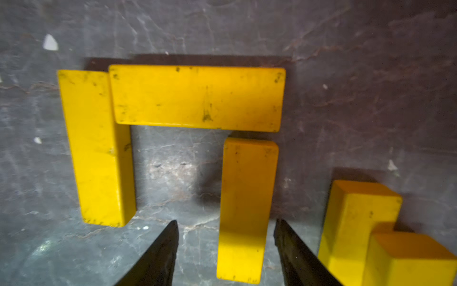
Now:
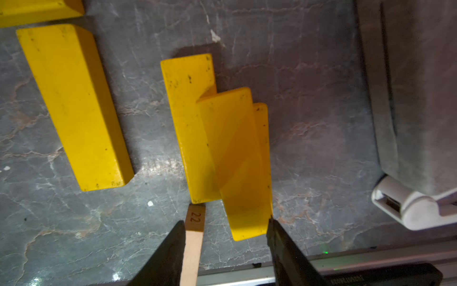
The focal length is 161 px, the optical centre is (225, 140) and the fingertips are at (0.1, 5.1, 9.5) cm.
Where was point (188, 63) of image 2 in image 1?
[375, 201]
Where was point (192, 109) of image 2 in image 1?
[361, 239]
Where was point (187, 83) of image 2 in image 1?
[367, 217]
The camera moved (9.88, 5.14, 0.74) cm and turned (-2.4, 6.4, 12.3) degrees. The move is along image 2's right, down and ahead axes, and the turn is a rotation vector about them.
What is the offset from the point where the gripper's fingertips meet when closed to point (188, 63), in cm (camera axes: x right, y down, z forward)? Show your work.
Match in image 1: (375, 201)
Lens distortion: small
Corrected for the turn = (375, 201) rotated by (2.4, -6.4, -12.3) degrees = (351, 160)
Shift in x = 351 − 188 = 163 px
Pixels from centre = 351 − 225 = 126 px
Depth = (focal length × move right − pixels from centre × move ahead) / shift = (161 × 9.88 − 126 × 0.74) / 163 = (1590.68 − 93.24) / 163 = 1497.44 / 163 = 9.2 cm
Right of the camera ≈ -2.2 cm
Down from the camera ≈ -4.1 cm
From the fingertips = (right, down, depth) − fingertips = (-2.2, -4.1, 9.2) − (0.1, 5.1, 9.5) = (-2.3, -9.2, -0.3) cm
Would closing now pinch that exact spot? no
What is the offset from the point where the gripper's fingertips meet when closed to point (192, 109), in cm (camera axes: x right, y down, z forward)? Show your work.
Match in image 1: (361, 239)
Lens distortion: small
Corrected for the turn = (361, 239) rotated by (2.4, -6.4, -12.3) degrees = (345, 196)
Shift in x = 345 − 192 = 153 px
Pixels from centre = 345 − 225 = 120 px
Depth = (focal length × move right − pixels from centre × move ahead) / shift = (161 × 9.88 − 120 × 0.74) / 153 = (1590.68 − 88.8) / 153 = 1501.88 / 153 = 9.8 cm
Right of the camera ≈ -2.0 cm
Down from the camera ≈ -1.7 cm
From the fingertips = (right, down, depth) − fingertips = (-2.0, -1.7, 9.8) − (0.1, 5.1, 9.5) = (-2.1, -6.8, 0.3) cm
Would closing now pinch that exact spot? no
